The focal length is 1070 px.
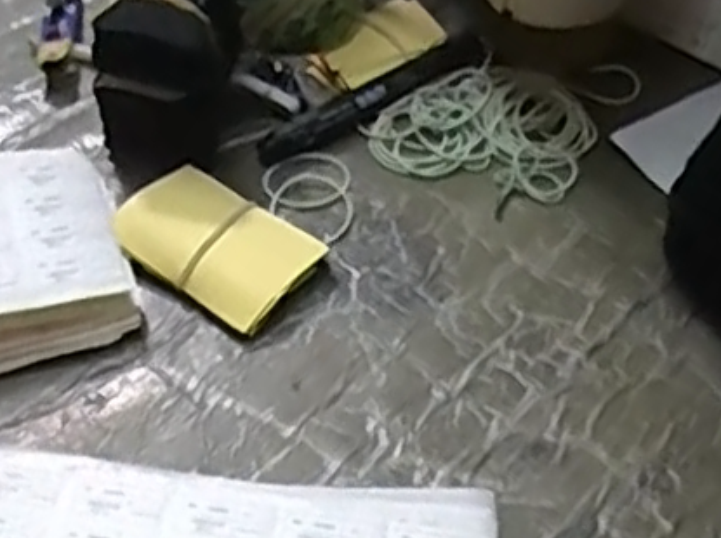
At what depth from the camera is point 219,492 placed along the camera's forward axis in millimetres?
430

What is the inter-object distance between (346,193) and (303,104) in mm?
60

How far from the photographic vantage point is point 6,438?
448 mm

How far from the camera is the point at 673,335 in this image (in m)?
0.485

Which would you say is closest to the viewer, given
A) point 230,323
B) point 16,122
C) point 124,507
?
point 124,507

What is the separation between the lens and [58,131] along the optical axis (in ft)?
1.878

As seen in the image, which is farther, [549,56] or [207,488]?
[549,56]

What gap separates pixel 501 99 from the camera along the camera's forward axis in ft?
1.876

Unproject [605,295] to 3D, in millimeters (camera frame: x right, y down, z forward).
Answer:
(114, 12, 499)

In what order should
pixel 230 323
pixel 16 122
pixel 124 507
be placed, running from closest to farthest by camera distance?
pixel 124 507, pixel 230 323, pixel 16 122

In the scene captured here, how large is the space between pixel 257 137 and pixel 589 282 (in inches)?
7.29

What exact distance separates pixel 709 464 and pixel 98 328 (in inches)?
10.49

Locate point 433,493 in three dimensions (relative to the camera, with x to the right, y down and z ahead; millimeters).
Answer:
(29, 90, 431)

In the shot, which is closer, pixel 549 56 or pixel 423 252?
pixel 423 252

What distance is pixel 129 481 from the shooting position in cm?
43.5

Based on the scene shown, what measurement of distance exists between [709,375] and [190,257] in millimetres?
239

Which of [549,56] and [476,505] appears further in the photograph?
[549,56]

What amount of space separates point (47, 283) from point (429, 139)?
215 mm

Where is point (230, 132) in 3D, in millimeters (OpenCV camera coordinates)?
(-69, -72, 561)

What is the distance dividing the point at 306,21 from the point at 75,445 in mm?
257

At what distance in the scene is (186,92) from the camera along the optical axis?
20.13 inches

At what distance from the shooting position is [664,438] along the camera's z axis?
45.1cm

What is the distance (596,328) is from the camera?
0.488 meters
